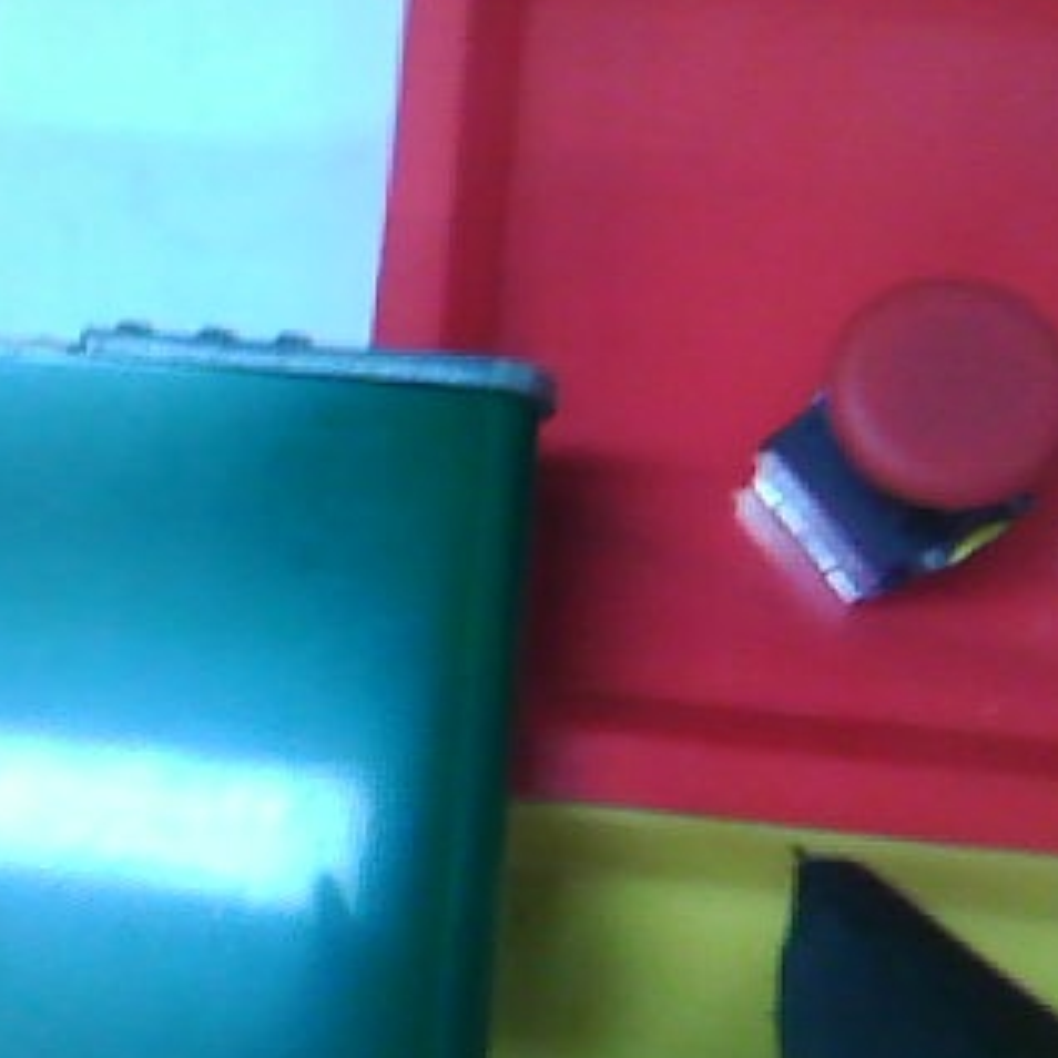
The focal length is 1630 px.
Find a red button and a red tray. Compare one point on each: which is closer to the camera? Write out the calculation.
Red button: pixel (953, 380), depth ≈ 25.9 cm
Red tray: pixel (770, 61), depth ≈ 35.4 cm
Comparison: 25.9 < 35.4
Answer: red button
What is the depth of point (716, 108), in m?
0.353
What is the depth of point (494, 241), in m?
0.344
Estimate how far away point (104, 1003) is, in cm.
25.7
